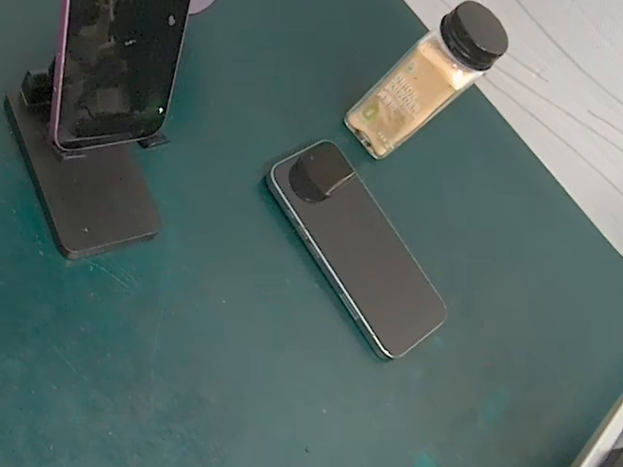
Pixel [222, 411] lies at roughly 0.374 m from the camera.
Looking through the camera, pixel [87, 398] is about 0.328 m away.
The straight-line distance between pixel [87, 398] and pixel [379, 201] is 0.277 m.
Pixel [379, 201] lies at roughly 0.528 m from the camera.
The camera is separated from pixel [77, 419] by 0.319 m.
The actual distance between pixel [77, 419] and pixel [63, 267] is close to 0.085 m.
